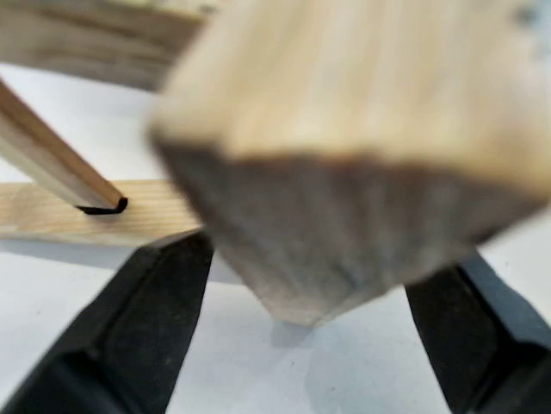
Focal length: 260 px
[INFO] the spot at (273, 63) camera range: 4.6 centimetres.
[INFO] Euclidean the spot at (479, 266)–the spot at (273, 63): 6.5 centimetres.
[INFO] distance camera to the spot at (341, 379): 11.0 centimetres.
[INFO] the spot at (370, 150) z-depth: 4.0 centimetres.
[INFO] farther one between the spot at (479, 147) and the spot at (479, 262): The spot at (479, 262).
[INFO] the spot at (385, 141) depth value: 4.2 centimetres.
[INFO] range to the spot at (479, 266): 6.3 centimetres.
